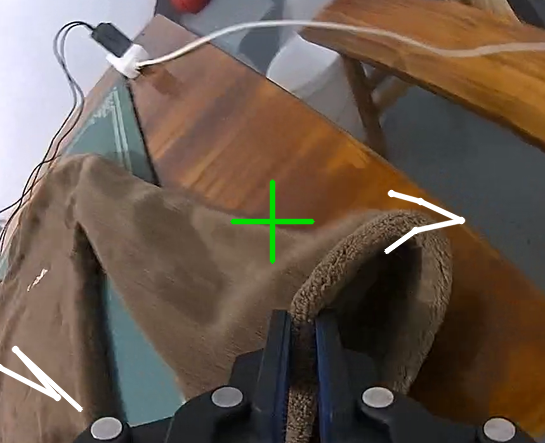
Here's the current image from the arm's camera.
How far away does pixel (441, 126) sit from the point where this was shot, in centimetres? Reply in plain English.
The z-distance from the camera to pixel (441, 126) is 107.6cm.

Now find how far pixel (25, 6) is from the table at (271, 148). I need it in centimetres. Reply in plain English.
The 3D distance between the table at (271, 148) and pixel (25, 6) comes to 207.6cm.

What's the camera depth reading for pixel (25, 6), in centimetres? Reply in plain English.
The range from the camera to pixel (25, 6) is 151.8cm.

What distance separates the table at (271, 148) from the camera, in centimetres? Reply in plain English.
The range from the camera to the table at (271, 148) is 30.4cm.

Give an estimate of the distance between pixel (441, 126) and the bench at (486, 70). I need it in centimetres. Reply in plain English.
Between pixel (441, 126) and the bench at (486, 70), the distance is 55.5cm.

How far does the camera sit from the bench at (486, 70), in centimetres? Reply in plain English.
The camera's distance to the bench at (486, 70) comes out to 54.4cm.

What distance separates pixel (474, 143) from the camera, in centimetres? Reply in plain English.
Along the camera's viewing axis, pixel (474, 143) is 98.6cm out.

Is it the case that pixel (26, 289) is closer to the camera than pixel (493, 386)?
no

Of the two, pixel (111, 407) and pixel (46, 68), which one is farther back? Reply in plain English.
Of pixel (111, 407) and pixel (46, 68), the one with the larger depth is pixel (46, 68).

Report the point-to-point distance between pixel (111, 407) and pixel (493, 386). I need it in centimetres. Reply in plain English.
Pixel (493, 386) lies at a distance from pixel (111, 407) of about 28.8cm.

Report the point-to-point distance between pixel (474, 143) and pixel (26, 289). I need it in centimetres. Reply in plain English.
The 3D distance between pixel (474, 143) and pixel (26, 289) comes to 110.2cm.

